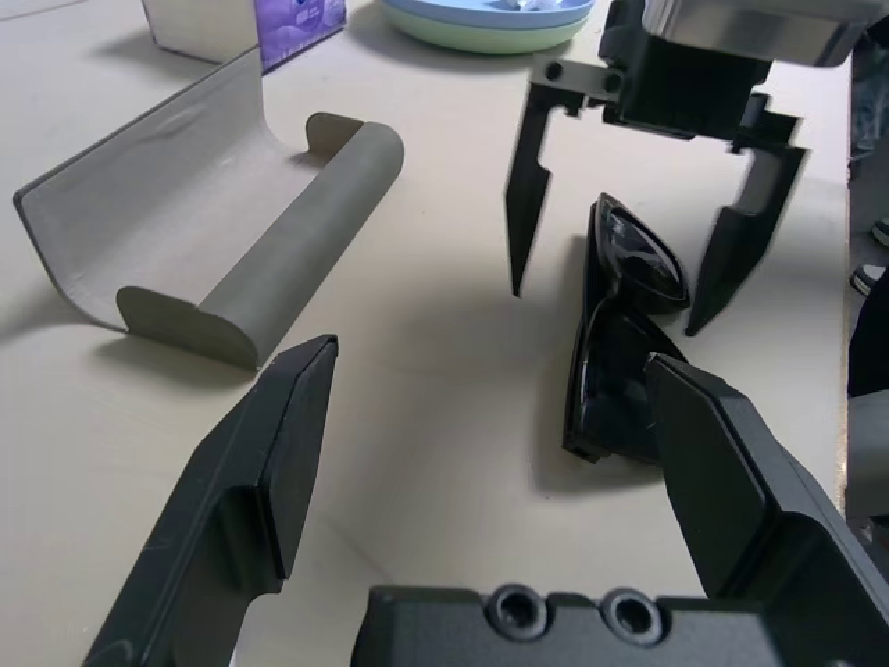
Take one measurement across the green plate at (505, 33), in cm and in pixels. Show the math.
True size ≈ 14.8 cm
Edge pixels: (393, 24), (569, 39)
Apparent size = √((569 − 393)² + (39 − 24)²) = 177 px
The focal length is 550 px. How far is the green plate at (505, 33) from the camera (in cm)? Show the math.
Distance = focal length × true size / apparent size = 550 × 14.8 / 177 = 46.0 cm
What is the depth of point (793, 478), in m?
0.08
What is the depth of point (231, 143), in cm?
28.6
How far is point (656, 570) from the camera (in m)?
0.17
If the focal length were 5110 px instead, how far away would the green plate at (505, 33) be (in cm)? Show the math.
Distance = focal length × true size / apparent size = 5110 × 14.8 / 177 = 427.3 cm
